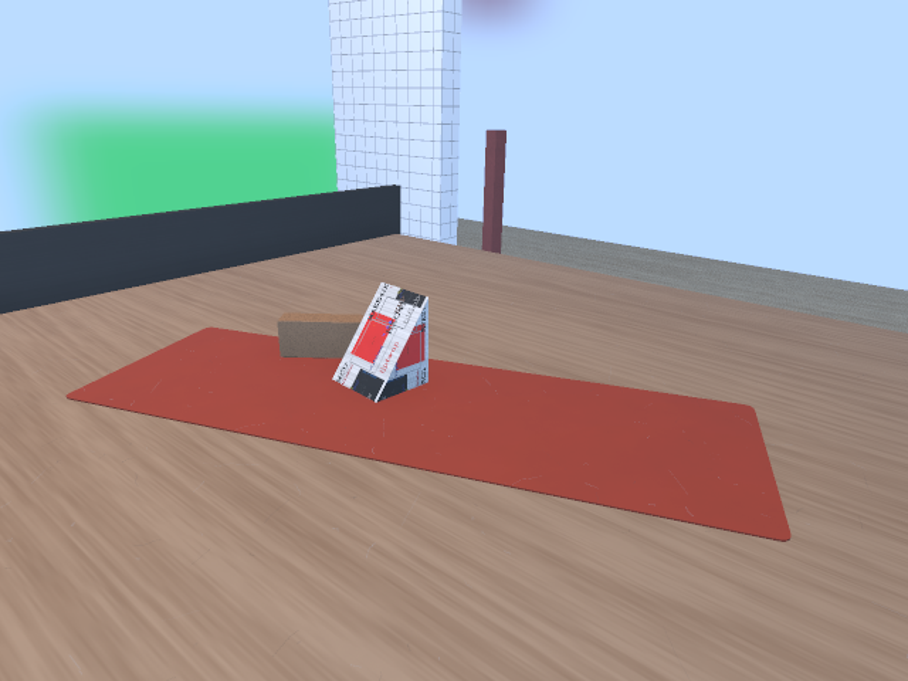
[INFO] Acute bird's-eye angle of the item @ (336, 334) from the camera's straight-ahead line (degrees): 90
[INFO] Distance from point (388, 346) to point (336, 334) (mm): 99
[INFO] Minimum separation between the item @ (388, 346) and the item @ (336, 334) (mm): 9
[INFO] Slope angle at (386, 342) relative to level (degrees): 54
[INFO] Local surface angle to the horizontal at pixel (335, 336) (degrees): 90
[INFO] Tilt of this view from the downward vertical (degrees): 69
